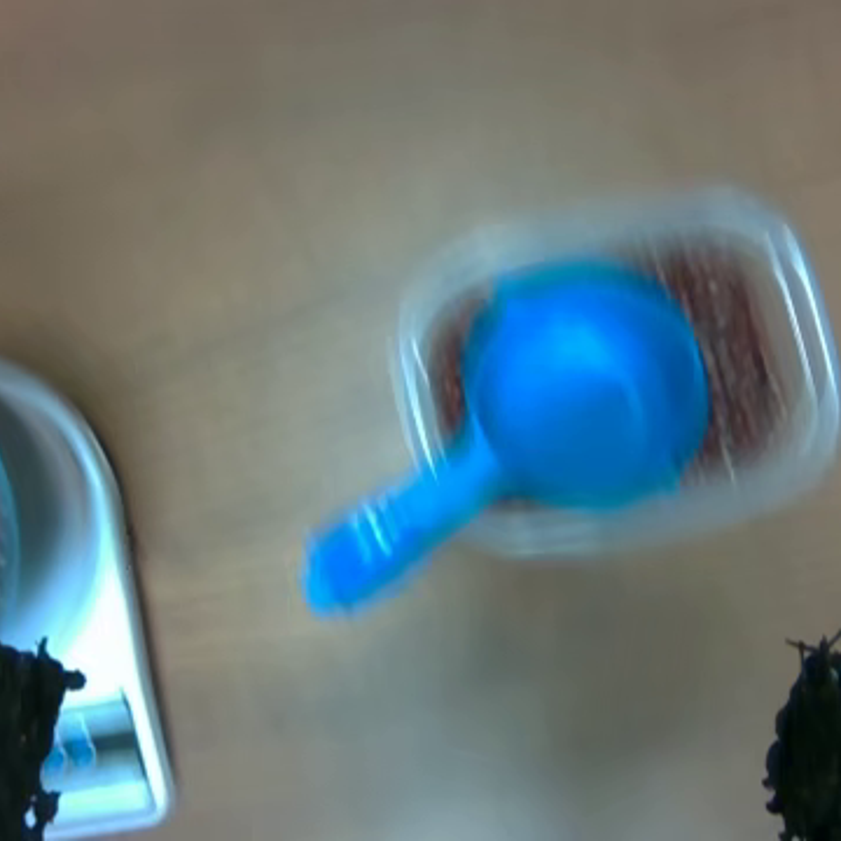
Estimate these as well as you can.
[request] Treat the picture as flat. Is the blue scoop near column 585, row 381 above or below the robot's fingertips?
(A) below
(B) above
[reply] (B) above
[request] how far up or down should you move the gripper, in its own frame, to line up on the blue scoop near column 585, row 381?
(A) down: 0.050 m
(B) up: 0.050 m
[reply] (A) down: 0.050 m
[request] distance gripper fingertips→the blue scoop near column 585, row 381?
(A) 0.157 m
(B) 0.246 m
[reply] (B) 0.246 m
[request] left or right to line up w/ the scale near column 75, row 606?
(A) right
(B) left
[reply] (B) left
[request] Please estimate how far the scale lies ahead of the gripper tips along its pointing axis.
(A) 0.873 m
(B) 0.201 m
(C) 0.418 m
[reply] (B) 0.201 m
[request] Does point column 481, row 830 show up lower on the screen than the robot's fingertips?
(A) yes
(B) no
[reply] (A) yes
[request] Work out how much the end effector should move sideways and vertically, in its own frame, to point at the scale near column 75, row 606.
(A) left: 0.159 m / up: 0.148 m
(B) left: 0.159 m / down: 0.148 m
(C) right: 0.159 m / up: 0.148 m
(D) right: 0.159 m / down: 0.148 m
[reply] (B) left: 0.159 m / down: 0.148 m
